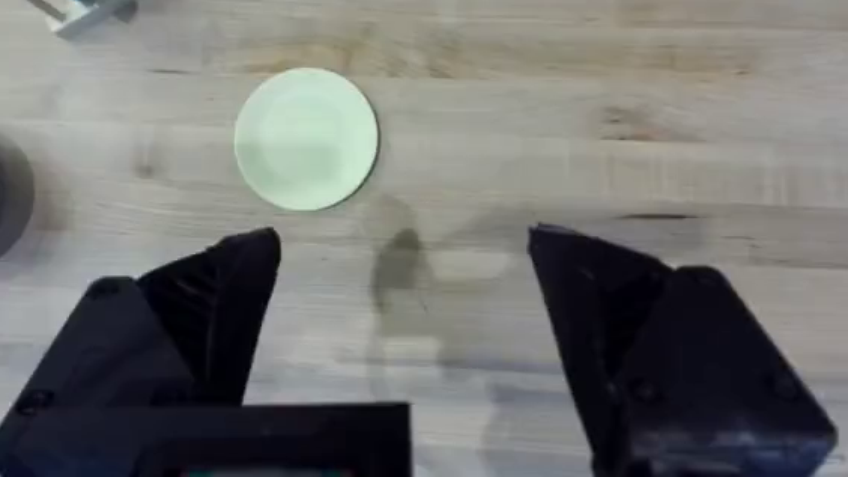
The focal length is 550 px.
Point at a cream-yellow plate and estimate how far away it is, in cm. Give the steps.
Position in the image: (305, 131)
Edge pixels: (235, 139), (378, 139)
Size in pixels = 378 − 235 = 143 px
Actual size ≈ 11.5 cm
Depth = focal length × actual size ÷ size in pixels = 550 × 11.5 ÷ 143 = 44.2 cm
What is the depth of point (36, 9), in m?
0.47
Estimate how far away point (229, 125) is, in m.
0.45
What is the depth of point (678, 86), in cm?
42.4
